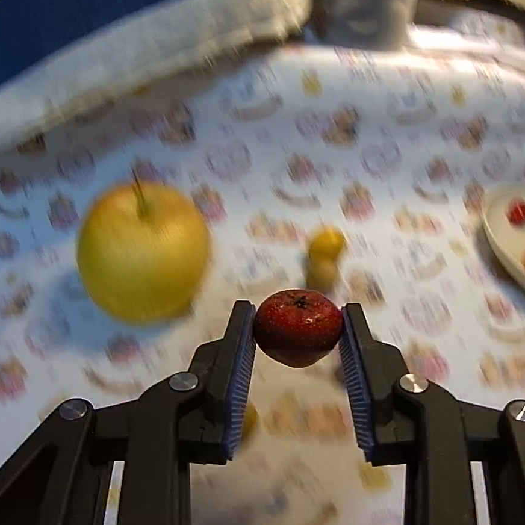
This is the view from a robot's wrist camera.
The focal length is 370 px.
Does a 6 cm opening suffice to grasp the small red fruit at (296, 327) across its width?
Yes
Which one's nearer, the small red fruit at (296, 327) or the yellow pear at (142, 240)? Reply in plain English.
I'd say the small red fruit.
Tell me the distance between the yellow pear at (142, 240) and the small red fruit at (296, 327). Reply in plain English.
Just about 12.0 cm.
